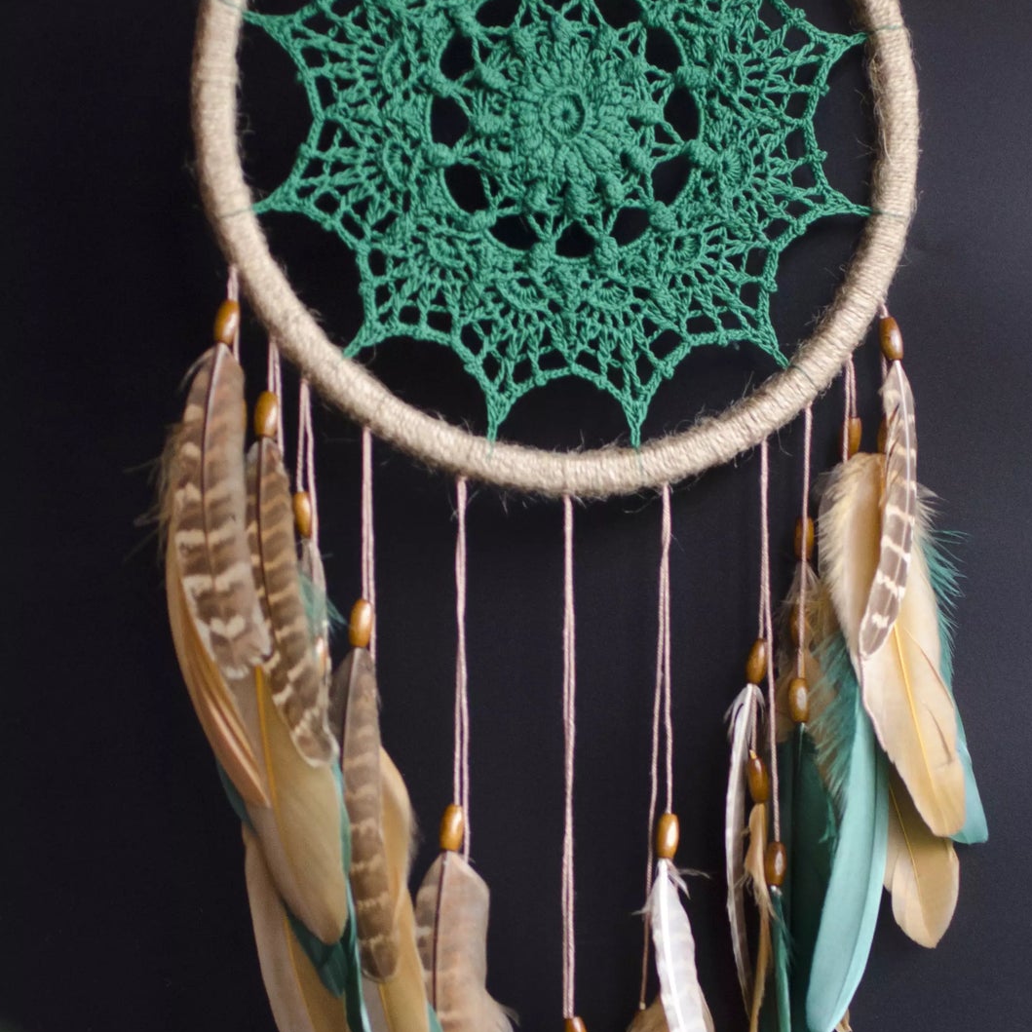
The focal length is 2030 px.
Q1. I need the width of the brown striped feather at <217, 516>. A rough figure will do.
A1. 2 cm

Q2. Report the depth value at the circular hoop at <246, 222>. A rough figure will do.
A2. 57 cm

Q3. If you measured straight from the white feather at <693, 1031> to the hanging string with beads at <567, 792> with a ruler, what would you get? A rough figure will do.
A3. 8 cm

